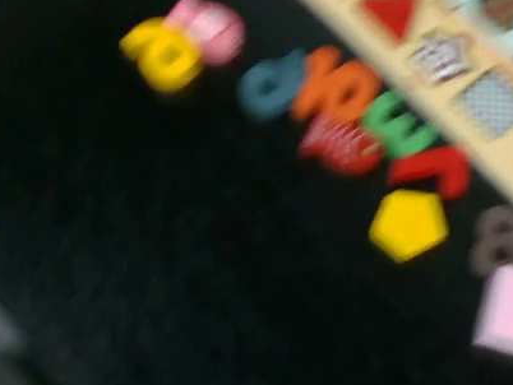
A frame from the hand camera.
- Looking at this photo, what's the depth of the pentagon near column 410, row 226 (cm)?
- Looks like 39.9 centimeters.
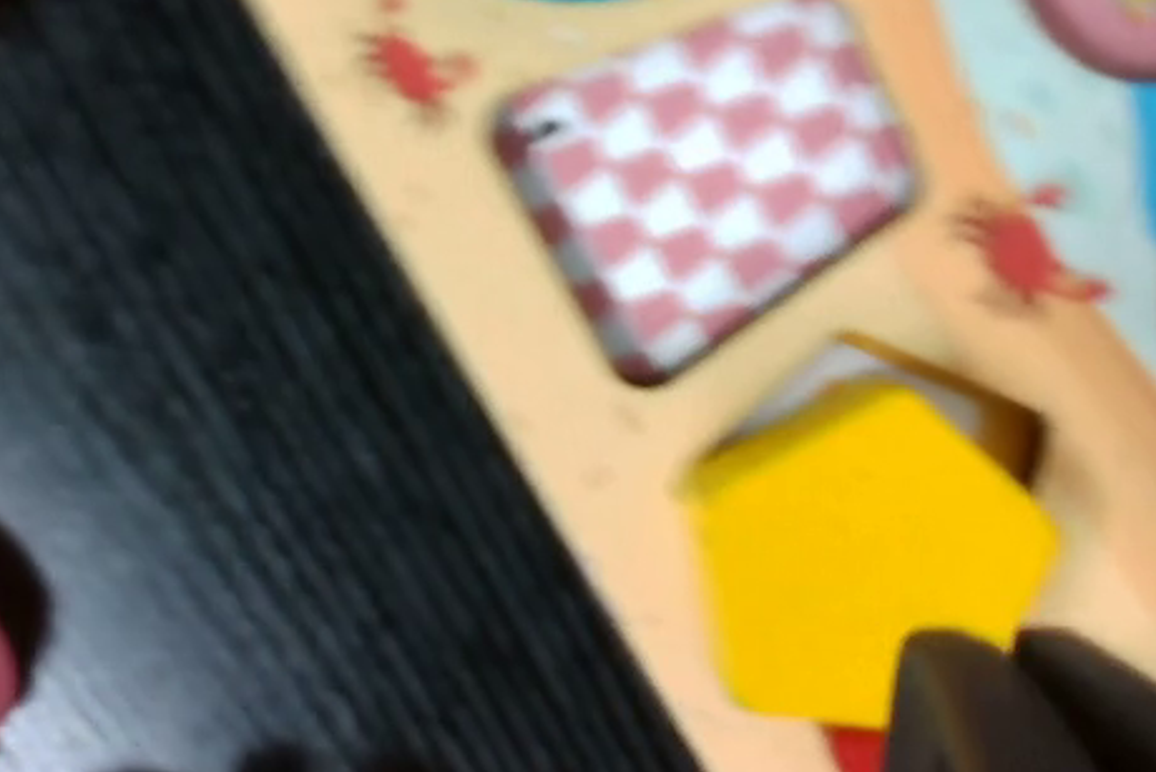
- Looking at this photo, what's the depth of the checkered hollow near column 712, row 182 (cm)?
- Looks like 14.9 centimeters.
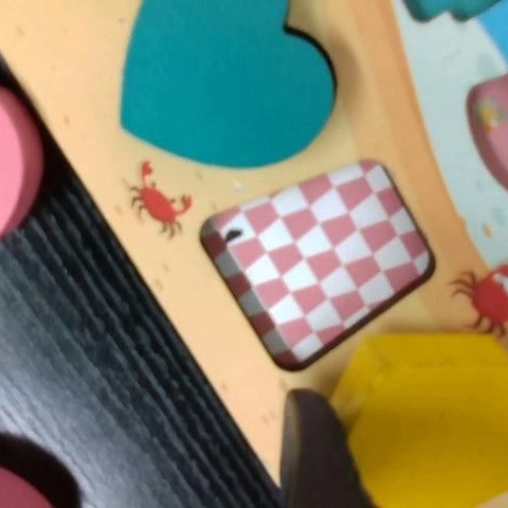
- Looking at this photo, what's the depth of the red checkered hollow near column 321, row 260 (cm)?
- Looks like 11.7 centimeters.
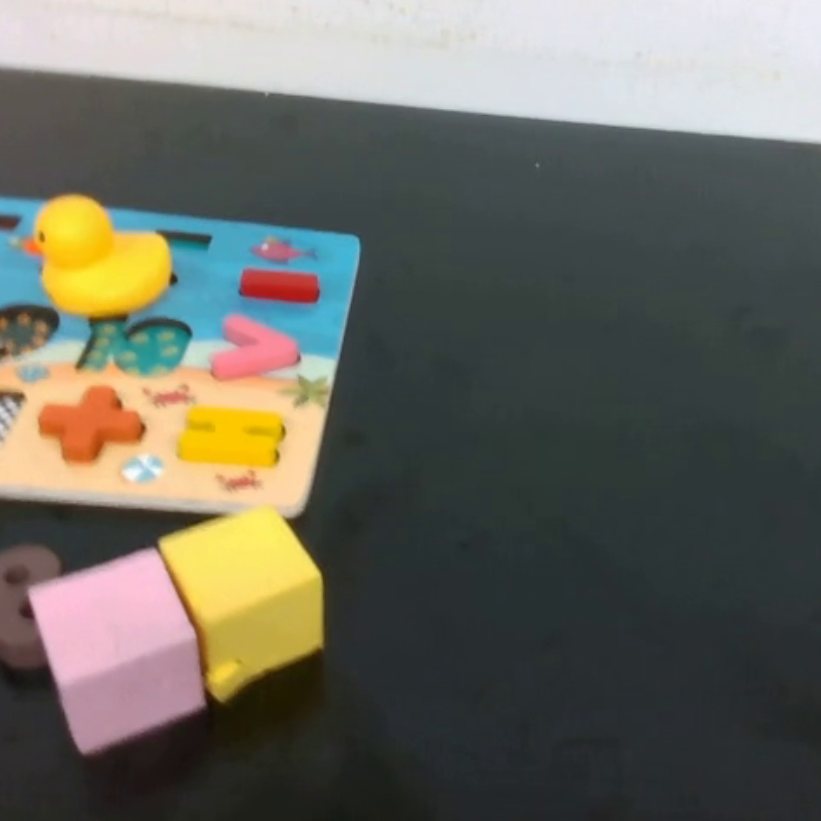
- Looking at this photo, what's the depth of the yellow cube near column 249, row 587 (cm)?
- Looks like 28.2 centimeters.
